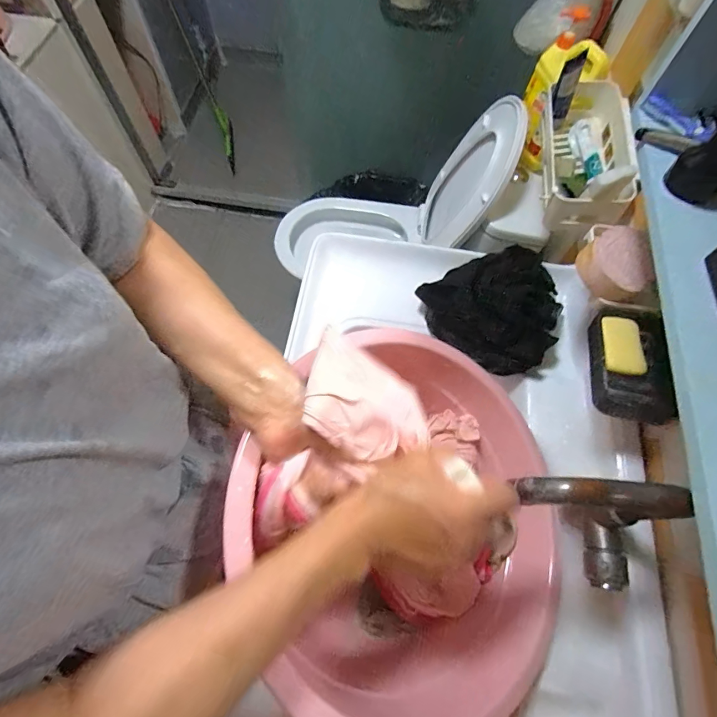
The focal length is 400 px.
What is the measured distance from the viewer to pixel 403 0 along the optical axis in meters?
0.94

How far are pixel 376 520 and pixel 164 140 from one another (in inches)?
83.29

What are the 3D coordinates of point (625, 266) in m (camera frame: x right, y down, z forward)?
(0.337, -0.117, 0.504)

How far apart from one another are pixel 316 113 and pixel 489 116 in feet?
3.27

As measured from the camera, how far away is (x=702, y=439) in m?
0.32

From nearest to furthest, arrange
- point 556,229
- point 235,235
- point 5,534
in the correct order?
1. point 5,534
2. point 556,229
3. point 235,235

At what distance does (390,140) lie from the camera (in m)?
1.52

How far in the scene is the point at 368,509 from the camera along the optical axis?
30.8 cm

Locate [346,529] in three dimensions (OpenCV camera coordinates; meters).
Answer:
(-0.009, 0.130, 0.303)

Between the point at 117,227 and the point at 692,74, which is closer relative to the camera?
the point at 117,227

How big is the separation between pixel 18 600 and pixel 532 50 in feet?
4.08

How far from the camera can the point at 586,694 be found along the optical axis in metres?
0.46

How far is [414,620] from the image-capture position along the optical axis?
1.626ft

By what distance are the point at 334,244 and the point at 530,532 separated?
52.9 cm

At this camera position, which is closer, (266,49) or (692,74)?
(692,74)

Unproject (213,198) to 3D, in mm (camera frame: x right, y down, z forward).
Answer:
(-630, -693, 1733)

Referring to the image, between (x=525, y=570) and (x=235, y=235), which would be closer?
(x=525, y=570)

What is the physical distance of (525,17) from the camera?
2.856 ft

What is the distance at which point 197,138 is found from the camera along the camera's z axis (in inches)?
73.52

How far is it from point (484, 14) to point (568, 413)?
96.7cm

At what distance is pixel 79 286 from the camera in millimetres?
247

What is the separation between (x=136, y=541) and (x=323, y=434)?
15.5 centimetres

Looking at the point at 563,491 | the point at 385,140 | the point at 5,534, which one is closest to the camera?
the point at 5,534
